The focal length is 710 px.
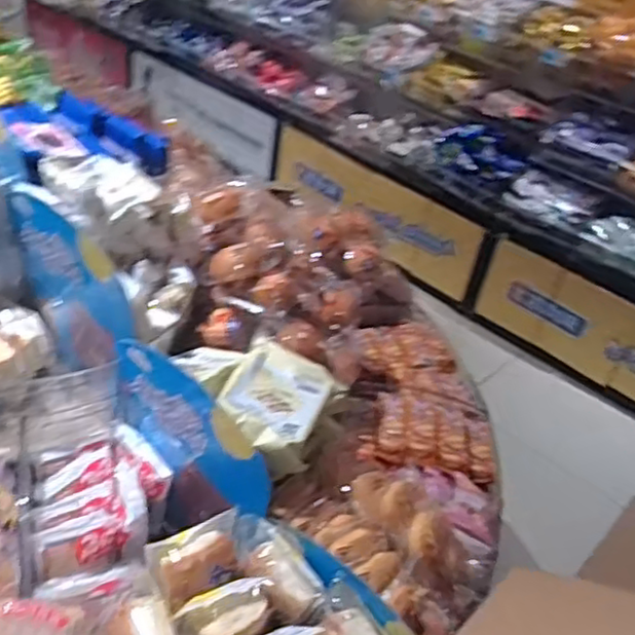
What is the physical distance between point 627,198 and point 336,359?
5.791 ft

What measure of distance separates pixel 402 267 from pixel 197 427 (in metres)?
2.12

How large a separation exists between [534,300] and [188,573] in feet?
7.01

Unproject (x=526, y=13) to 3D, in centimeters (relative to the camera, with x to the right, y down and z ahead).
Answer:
(69.7, -101.8, 253.9)

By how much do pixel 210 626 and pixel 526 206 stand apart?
212.9 cm

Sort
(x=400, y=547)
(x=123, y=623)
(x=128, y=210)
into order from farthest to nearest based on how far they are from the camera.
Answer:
(x=128, y=210) → (x=400, y=547) → (x=123, y=623)

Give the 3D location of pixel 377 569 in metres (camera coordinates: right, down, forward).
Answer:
(0.064, 0.276, 0.759)

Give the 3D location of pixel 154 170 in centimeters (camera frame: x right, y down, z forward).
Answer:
(-25.8, -22.8, 110.8)

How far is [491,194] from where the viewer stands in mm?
2496

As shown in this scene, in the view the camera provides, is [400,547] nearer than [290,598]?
No

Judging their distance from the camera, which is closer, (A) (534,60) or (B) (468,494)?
(B) (468,494)

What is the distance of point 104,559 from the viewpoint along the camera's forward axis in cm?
78.4

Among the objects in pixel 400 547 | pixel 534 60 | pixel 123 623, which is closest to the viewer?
pixel 123 623

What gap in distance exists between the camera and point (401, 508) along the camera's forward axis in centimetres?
86.1

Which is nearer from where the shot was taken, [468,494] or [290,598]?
[290,598]

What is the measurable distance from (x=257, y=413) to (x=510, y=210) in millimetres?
1894

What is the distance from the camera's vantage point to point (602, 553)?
44.79 inches

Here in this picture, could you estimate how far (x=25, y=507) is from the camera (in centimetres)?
80.0

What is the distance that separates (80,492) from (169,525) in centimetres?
13.2

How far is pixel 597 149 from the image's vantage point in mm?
2447

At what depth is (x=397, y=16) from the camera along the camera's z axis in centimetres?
275.2

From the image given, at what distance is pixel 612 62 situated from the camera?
234.4cm

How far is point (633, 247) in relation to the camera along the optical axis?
92.92 inches
